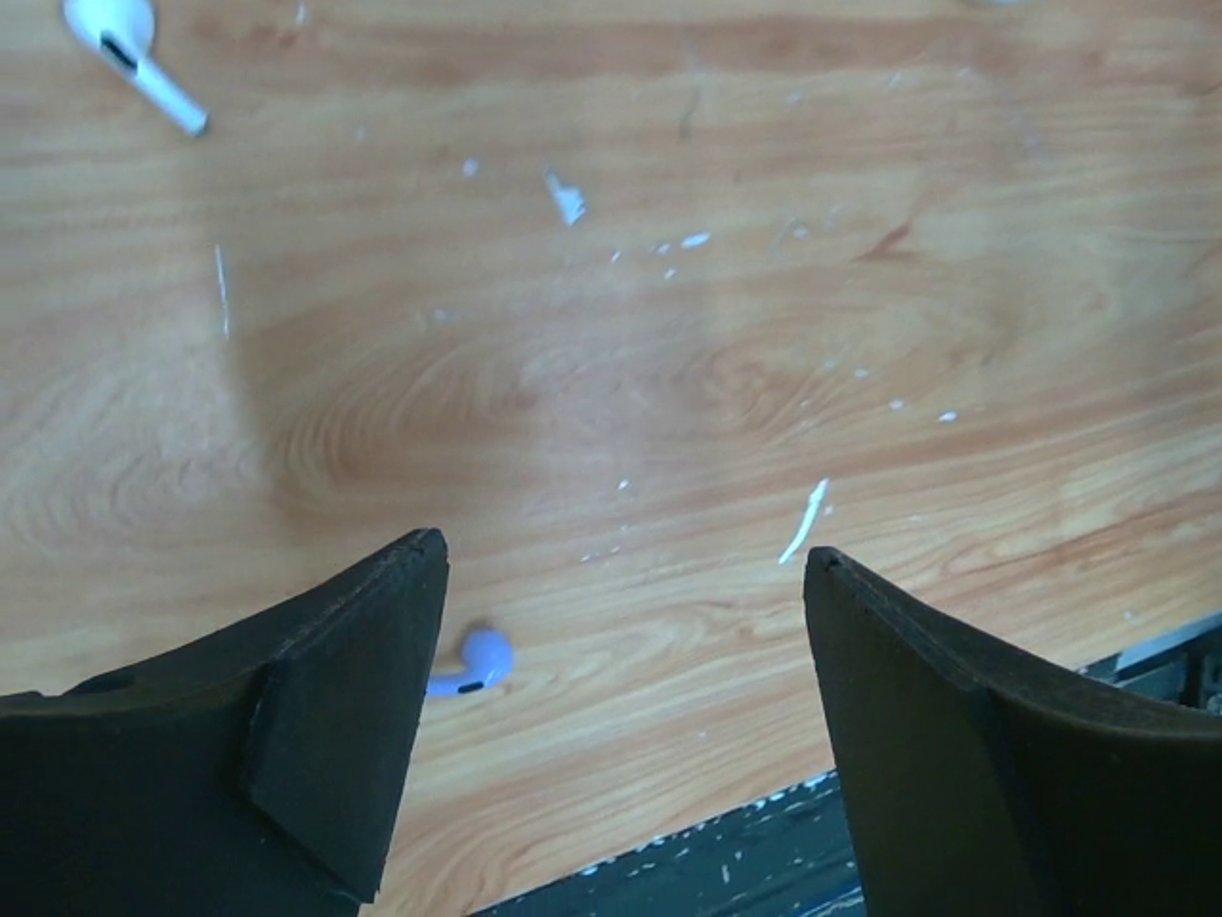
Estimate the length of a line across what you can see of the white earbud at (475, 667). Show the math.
Real span ≈ 2.4 cm
Edges: (452, 694), (504, 636)
Span in the image = sqrt((504 - 452)^2 + (694 - 636)^2) = 78 px
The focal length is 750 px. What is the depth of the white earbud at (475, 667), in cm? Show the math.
Depth = focal length * real span / span in the image = 750 * 2.4 / 78 = 23.1 cm
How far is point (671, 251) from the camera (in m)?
0.227
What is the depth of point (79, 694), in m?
0.069
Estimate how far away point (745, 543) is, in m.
0.261
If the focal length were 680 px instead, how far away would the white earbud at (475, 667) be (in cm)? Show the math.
Depth = focal length * real span / span in the image = 680 * 2.4 / 78 = 20.9 cm
